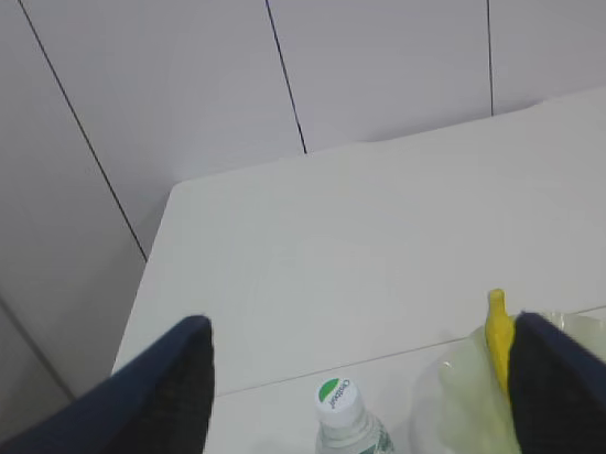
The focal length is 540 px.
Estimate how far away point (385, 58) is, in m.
1.038
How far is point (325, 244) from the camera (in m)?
0.841
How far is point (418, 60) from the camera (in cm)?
104.9
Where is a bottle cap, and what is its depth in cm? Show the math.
Position in the image: (338, 398)
Edge pixels: (317, 410), (359, 395)
Size in the image = sqrt((359 - 317)^2 + (410 - 395)^2) = 45 px
Physical size ≈ 3.0 cm
Depth = focal length * physical size / size in the image = 540 * 3.0 / 45 = 36.0 cm
